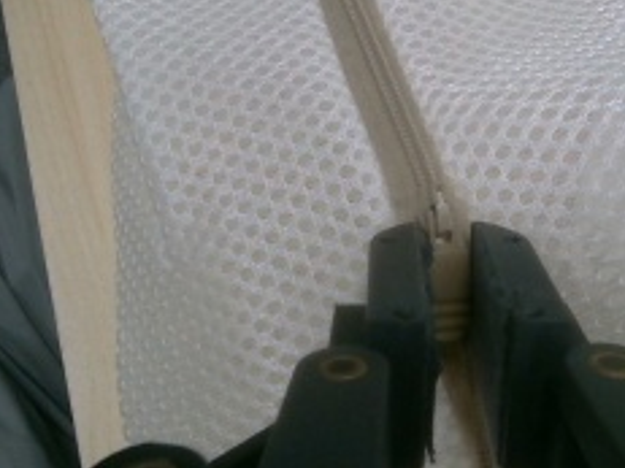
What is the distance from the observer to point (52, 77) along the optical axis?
19.3cm

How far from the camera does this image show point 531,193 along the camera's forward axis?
0.10 metres

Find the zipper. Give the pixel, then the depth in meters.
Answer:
(361, 58), 0.124 meters

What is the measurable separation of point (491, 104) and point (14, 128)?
0.21m

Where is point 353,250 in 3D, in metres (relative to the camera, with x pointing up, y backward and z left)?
(-0.003, -0.099, -0.007)

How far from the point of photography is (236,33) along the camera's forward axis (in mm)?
129

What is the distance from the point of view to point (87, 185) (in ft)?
0.59

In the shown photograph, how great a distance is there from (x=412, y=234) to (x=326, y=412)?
0.129ft

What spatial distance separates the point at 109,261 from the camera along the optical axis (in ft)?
0.56

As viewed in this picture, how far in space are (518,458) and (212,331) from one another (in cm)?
5.6

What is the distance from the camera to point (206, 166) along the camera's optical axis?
4.49 inches

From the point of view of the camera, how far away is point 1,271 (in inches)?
9.58

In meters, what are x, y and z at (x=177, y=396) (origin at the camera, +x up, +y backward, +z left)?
(-0.030, -0.114, 0.025)

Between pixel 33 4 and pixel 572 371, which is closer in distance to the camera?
pixel 572 371

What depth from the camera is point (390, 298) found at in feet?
0.25

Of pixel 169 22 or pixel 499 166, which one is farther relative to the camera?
pixel 169 22

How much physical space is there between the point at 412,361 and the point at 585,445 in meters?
0.02
